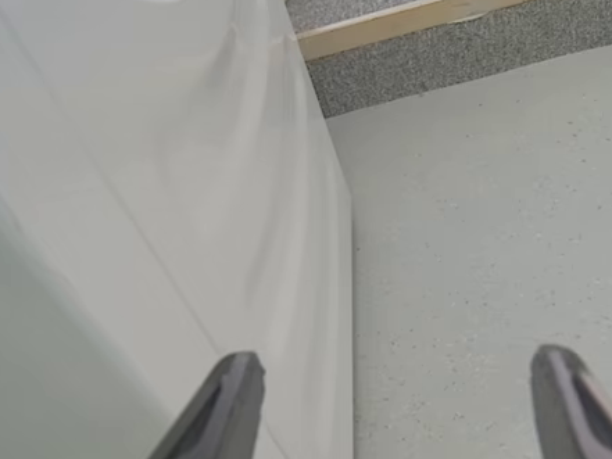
How far away from the viewer does pixel <7, 423> sit (cm)?

24.4

Give me the range from the camera to pixel <471, 132>. [cm]

78.7

Could you estimate how far pixel <210, 83> is from the camera (cm)?

37.1

